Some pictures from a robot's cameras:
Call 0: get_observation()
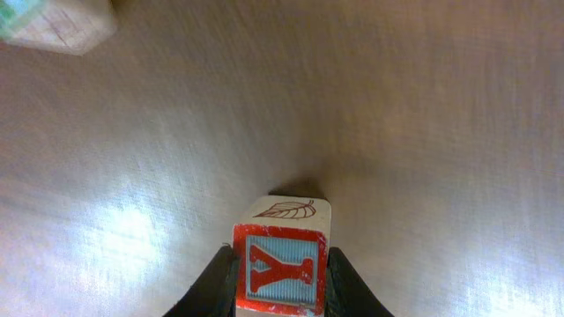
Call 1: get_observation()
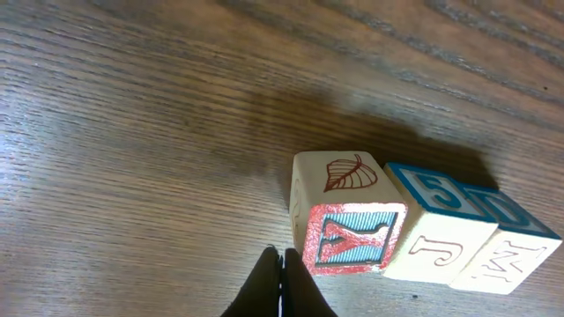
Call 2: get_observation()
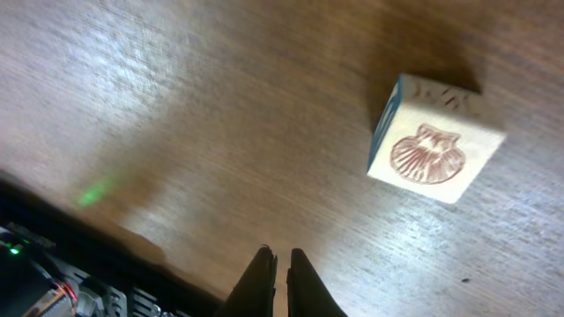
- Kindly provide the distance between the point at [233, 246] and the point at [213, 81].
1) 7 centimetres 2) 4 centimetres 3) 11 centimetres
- 3) 11 centimetres
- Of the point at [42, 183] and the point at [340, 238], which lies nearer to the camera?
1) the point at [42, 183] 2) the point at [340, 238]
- 2) the point at [340, 238]
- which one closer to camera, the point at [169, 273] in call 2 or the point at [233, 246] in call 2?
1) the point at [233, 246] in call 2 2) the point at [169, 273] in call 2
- 1) the point at [233, 246] in call 2
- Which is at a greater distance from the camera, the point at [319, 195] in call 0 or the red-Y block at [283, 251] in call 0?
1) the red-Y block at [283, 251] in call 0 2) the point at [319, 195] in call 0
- 2) the point at [319, 195] in call 0
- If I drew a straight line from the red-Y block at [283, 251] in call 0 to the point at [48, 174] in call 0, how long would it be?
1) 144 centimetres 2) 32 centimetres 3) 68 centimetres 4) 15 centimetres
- 4) 15 centimetres
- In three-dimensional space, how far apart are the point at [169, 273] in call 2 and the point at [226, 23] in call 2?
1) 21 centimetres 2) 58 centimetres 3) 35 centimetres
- 1) 21 centimetres
